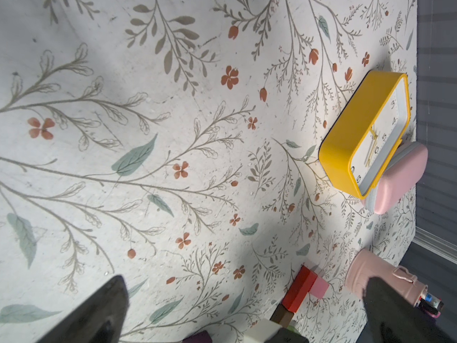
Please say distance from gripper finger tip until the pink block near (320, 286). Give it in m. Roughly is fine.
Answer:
0.34
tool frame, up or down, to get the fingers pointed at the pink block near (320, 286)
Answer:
down
